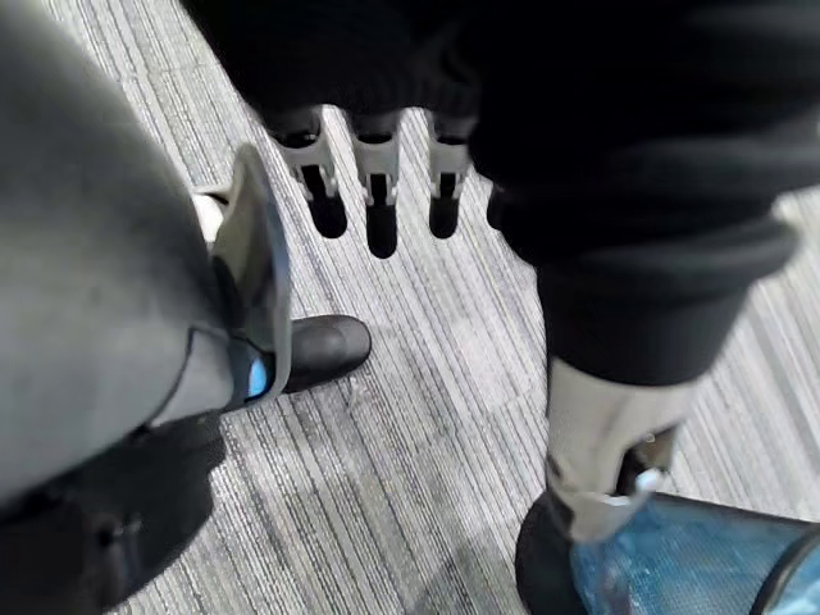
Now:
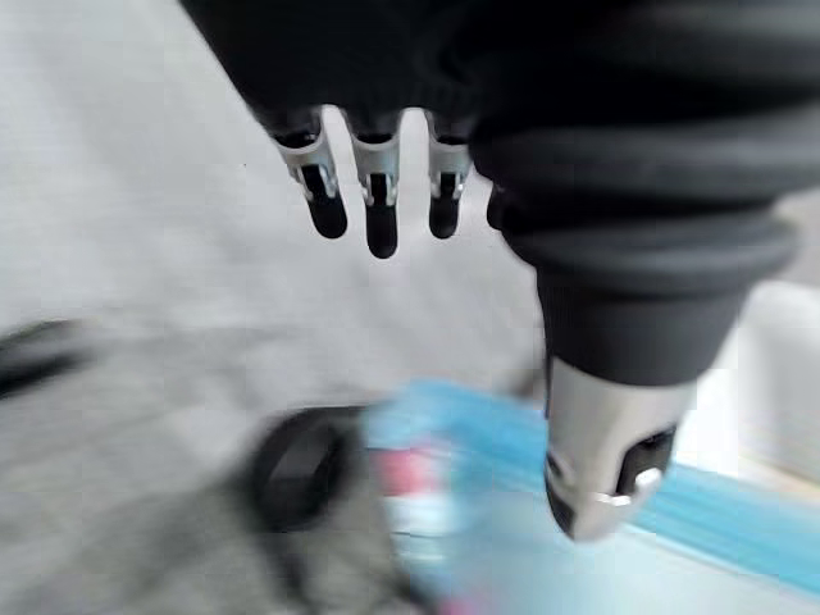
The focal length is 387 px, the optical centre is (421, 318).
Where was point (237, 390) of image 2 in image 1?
[456, 438]
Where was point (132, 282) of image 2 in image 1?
[373, 286]
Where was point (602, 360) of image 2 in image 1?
on the gripper
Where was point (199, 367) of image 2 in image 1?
[421, 399]
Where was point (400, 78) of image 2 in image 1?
on the gripper
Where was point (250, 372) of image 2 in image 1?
[473, 418]
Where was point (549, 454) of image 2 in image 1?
on the gripper
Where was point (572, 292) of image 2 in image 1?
on the gripper
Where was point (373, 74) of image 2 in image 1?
on the gripper
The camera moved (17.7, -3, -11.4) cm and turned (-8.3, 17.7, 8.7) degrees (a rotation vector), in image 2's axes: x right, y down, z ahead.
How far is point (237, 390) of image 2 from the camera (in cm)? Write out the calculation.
Same point in image 1: (456, 438)
Lens distortion: small
Corrected for the turn = (456, 438) rotated by (8.3, -17.7, -8.7) degrees = (350, 382)
Shift in x = 350 − 237 = 113 px
Pixels from centre = 350 − 421 = -71 px
Depth = (focal length × move right − pixels from centre × move ahead) / shift = (387 × 17.7 − (-71) × (-11.4)) / 113 = (6849.9 − 809.4) / 113 = 6040.5 / 113 = 53.5 cm
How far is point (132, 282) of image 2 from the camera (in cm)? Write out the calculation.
Same point in image 1: (373, 286)
Lens distortion: small
Corrected for the turn = (373, 286) rotated by (8.3, -17.7, -8.7) degrees = (230, 241)
Shift in x = 230 − 132 = 98 px
Pixels from centre = 230 − 421 = -191 px
Depth = (focal length × move right − pixels from centre × move ahead) / shift = (387 × 17.7 − (-191) × (-11.4)) / 98 = (6849.9 − 2177.4) / 98 = 4672.5 / 98 = 47.7 cm
